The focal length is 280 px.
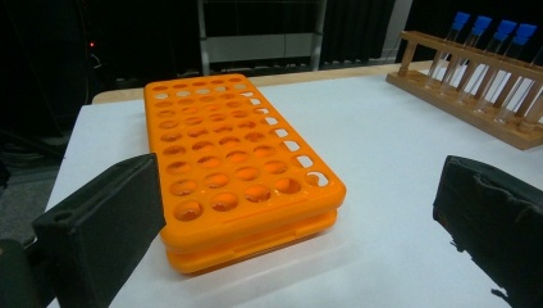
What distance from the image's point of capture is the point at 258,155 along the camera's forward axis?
0.22 m

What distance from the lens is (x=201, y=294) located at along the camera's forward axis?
178 mm

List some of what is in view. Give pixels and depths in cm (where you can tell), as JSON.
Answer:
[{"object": "wooden rack", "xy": [474, 87]}, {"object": "orange rack", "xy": [233, 164], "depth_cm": 21.0}]

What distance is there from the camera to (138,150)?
11.84 inches

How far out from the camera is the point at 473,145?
34.1 cm

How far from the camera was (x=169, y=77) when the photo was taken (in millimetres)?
1653

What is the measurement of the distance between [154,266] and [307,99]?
0.32 meters

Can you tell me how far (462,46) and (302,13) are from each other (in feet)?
6.33

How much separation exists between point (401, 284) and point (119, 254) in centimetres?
18.7

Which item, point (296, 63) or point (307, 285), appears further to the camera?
point (296, 63)

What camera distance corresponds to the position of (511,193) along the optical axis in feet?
0.21

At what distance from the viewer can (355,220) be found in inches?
9.22

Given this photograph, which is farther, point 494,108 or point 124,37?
point 124,37

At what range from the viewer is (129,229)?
0.232ft

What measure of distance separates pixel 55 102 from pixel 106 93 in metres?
0.99

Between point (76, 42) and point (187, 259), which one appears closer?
point (187, 259)

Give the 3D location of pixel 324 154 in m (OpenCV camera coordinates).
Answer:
(0.059, 0.000, 0.312)

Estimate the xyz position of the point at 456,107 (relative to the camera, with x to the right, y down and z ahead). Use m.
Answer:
(0.267, -0.068, 0.398)
